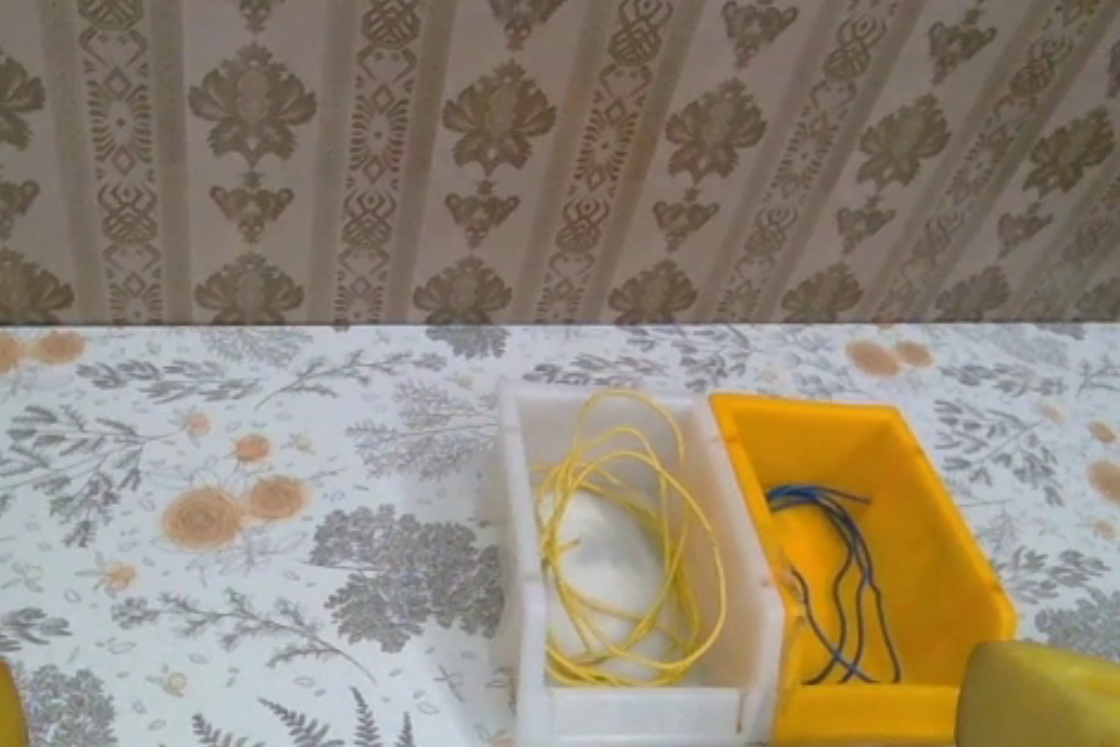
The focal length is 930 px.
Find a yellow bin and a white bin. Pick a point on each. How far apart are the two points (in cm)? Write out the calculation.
Yellow bin: pixel (935, 526), depth ≈ 48.9 cm
White bin: pixel (519, 574), depth ≈ 42.0 cm
Offset in the image plane ≈ 22.5 cm
Depth offset = 48.9 - 42.0 = 6.9 cm
Distance = √(offset in the image plane² + depth offset²) = √(22.5² + 6.9²) = 23.5 cm
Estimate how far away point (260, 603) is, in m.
0.467
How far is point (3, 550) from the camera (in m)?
0.464
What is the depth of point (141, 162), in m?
0.521
